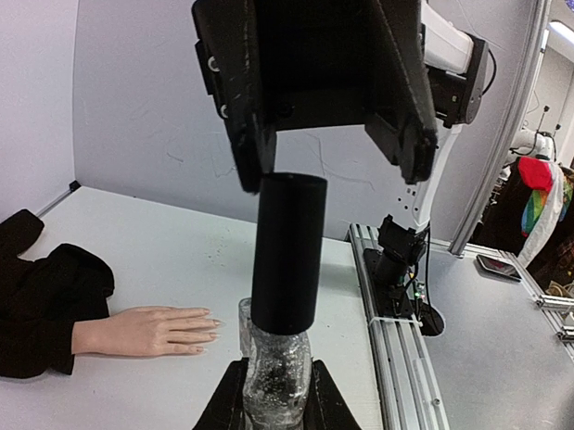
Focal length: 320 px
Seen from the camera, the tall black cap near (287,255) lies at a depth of sixty-three millimetres.
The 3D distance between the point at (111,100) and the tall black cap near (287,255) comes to seven hundred sixty-four millimetres.
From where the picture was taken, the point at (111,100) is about six hundred thirty-nine millimetres away.
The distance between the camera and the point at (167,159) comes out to seven hundred five millimetres.
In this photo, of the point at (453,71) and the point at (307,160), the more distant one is the point at (307,160).
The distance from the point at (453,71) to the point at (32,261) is six hundred ninety-six millimetres.
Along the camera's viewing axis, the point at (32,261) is four hundred two millimetres out.
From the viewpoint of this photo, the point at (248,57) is seventy-nine millimetres away.
